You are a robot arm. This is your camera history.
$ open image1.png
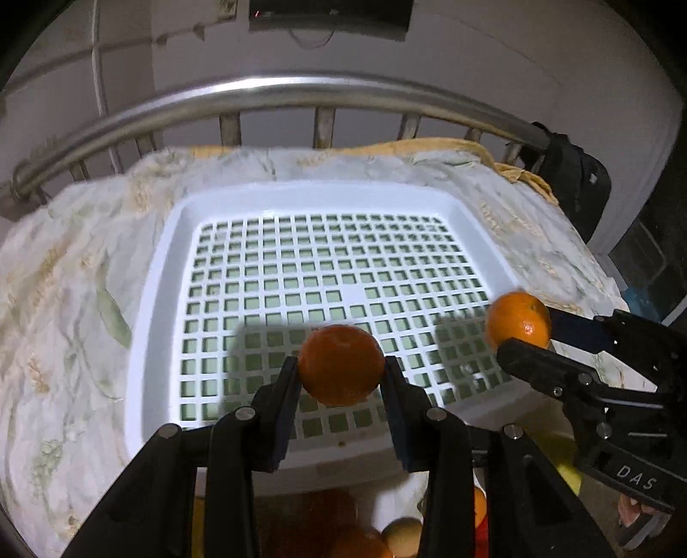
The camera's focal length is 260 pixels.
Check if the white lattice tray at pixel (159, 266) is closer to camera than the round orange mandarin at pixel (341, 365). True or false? False.
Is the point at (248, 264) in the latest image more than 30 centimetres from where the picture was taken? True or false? False.
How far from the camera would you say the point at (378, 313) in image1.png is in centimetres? 20.0 centimetres.
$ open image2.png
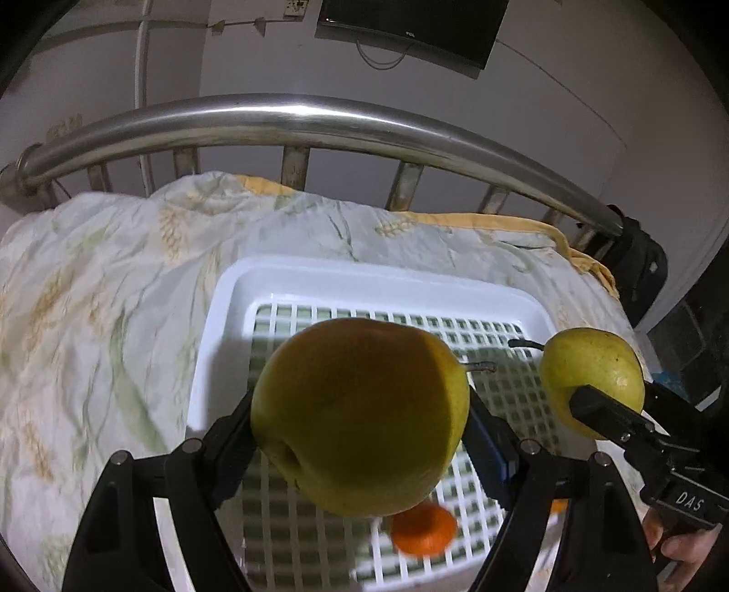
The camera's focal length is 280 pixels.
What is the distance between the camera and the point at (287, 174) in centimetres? 29.0 centimetres.
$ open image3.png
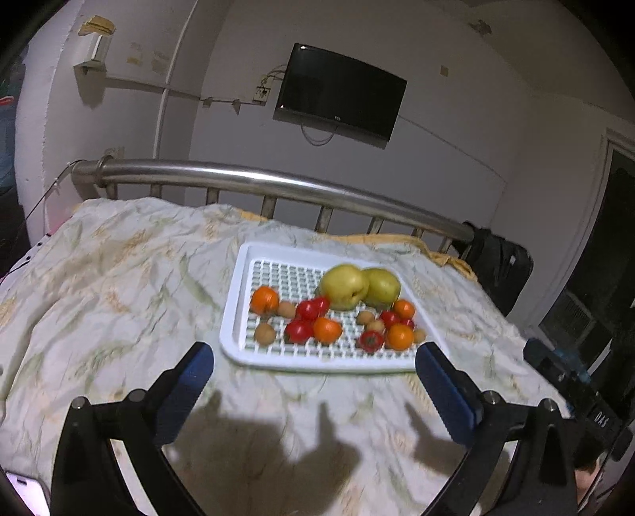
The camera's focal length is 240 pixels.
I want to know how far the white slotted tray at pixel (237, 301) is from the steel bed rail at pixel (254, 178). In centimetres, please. 31.2 centimetres.
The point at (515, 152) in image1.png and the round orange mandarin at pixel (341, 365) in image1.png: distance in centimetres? 60.4 centimetres.
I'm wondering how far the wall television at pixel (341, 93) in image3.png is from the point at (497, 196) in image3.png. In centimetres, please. 173.3 centimetres.
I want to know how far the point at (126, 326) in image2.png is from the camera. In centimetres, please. 16.8 centimetres.
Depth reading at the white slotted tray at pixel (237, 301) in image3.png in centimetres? 29.7 centimetres.
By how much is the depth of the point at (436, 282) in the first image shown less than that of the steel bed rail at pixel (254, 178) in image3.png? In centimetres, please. 26.5 centimetres.
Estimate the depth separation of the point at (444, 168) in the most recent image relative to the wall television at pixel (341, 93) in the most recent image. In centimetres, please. 41.9 centimetres.
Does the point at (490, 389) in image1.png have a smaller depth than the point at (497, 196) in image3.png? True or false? True.
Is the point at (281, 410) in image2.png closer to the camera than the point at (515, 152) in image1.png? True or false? True.
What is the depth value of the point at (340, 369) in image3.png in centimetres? 25.5 centimetres.
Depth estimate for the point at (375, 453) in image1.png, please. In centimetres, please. 11.8 centimetres.
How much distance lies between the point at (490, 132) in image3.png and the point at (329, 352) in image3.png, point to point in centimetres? 225.9 centimetres.
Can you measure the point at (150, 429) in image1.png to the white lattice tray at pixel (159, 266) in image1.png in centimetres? 12.1 centimetres.
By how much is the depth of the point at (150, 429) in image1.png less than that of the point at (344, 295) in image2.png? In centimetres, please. 11.8 centimetres.
